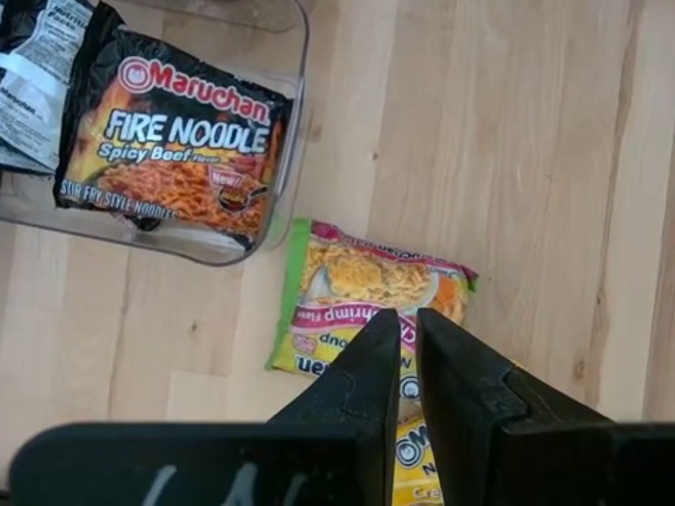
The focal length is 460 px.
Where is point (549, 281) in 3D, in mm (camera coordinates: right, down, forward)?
(166, 23, 347)

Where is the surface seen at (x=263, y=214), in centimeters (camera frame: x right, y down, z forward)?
(-5.4, -2.9, 34.4)

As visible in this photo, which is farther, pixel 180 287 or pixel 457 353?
pixel 180 287

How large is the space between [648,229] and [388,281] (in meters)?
0.214

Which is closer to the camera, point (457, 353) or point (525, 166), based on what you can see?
point (457, 353)

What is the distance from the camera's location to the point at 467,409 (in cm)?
6.7

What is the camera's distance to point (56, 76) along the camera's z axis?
11.66 inches

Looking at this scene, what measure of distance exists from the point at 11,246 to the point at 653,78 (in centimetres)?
53.2

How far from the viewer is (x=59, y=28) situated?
0.296 metres

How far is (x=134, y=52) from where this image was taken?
30.1 cm

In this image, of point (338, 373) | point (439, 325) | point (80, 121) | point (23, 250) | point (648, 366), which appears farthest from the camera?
point (23, 250)

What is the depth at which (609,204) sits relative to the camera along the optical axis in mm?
346

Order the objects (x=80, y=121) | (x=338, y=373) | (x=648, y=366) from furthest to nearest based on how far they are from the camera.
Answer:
(x=648, y=366) → (x=80, y=121) → (x=338, y=373)

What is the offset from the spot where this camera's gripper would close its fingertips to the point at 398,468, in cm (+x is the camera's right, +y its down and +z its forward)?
(2.6, 13.4, 21.3)

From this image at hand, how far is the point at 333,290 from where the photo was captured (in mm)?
331

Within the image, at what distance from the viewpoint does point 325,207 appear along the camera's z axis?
362mm

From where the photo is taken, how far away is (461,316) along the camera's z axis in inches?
12.81

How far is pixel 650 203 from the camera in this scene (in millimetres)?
344

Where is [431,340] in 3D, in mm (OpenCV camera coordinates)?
(18, 17, 87)

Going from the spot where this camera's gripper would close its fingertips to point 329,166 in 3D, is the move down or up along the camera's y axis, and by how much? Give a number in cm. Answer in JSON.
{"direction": "up", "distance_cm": 8.9}

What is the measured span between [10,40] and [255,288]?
0.222 metres

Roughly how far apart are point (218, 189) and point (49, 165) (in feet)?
0.348

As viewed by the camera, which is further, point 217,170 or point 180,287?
point 180,287

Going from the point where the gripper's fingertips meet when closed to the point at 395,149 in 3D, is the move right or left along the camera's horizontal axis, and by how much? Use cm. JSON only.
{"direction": "right", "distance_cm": 2.9}

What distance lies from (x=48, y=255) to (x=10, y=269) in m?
0.032

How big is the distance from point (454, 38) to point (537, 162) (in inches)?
4.73

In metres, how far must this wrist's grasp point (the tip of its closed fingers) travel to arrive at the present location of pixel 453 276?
0.226
